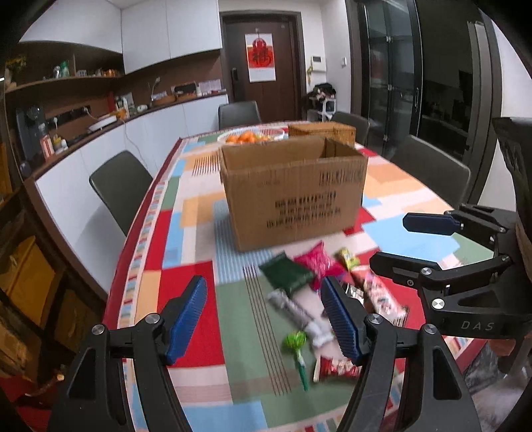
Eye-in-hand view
Input: In the real world, how wide is the dark green packet (metres)?
Output: 0.053
Input: Tell which is farther away: the woven box near x=340, y=132 or the cardboard box near x=300, y=188.
Output: woven box
